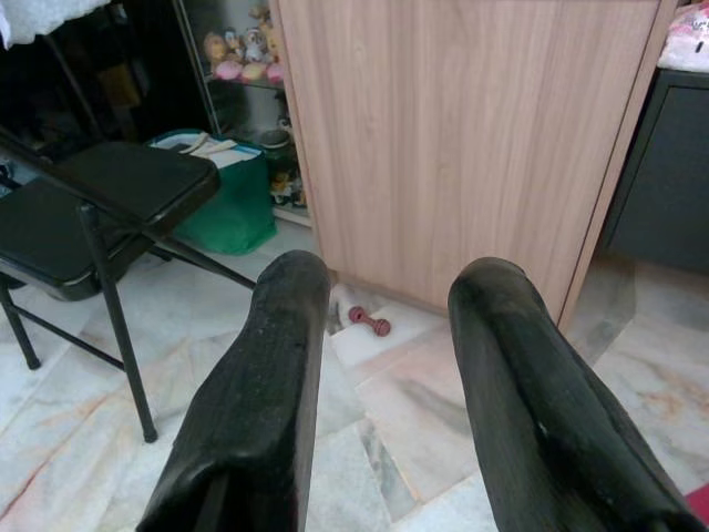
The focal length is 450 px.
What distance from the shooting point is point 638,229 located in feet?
2.764

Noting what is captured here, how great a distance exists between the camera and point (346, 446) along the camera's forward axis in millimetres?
879

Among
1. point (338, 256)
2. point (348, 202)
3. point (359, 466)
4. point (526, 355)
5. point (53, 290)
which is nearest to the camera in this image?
point (526, 355)

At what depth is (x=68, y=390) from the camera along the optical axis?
102.3cm

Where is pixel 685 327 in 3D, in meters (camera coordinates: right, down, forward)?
(0.747, 0.138, 1.030)

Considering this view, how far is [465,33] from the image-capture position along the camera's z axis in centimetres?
62.6

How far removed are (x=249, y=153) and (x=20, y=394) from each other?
813 millimetres

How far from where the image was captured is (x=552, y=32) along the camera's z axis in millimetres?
570

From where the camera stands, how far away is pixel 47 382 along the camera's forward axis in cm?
104.3

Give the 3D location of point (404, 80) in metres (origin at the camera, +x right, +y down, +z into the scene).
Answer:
(0.073, -0.299, 0.719)

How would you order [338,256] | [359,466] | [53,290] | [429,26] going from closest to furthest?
[429,26], [53,290], [359,466], [338,256]

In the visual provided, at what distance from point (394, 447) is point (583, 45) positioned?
0.728 m

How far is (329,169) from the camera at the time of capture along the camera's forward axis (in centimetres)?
92.6

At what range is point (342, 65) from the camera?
76.1 cm

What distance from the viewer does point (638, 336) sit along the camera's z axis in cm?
102.3

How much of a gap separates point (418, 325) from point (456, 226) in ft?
1.072

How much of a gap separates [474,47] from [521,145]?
0.525 ft

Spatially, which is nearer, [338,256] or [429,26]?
[429,26]

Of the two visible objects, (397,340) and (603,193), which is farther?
(397,340)

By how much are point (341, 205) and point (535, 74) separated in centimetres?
47.7

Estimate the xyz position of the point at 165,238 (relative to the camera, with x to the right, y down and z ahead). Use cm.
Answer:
(-35.1, -5.2, 81.8)

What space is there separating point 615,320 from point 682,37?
24.76 inches

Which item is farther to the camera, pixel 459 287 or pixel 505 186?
pixel 505 186
